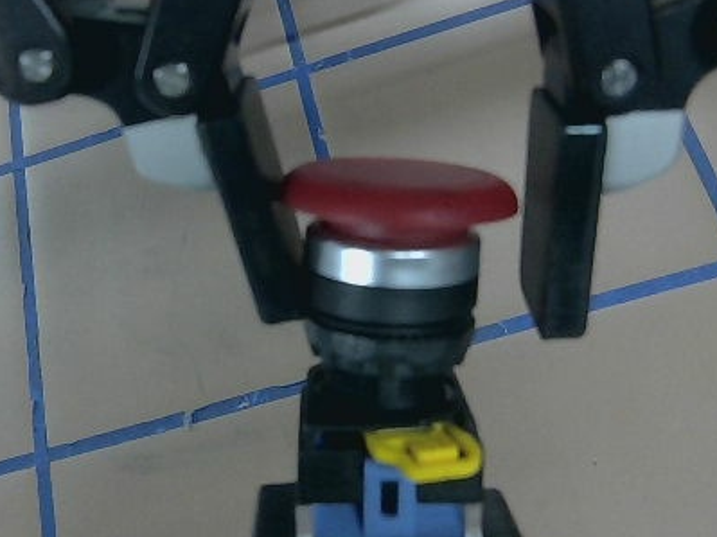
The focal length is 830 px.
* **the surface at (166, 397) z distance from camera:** 563 millimetres.
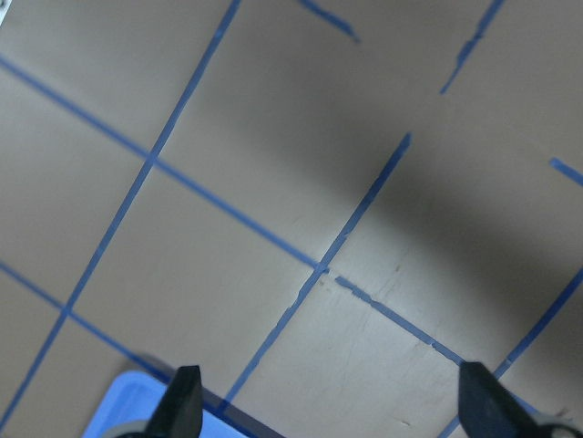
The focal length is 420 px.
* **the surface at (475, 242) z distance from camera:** 470 millimetres.
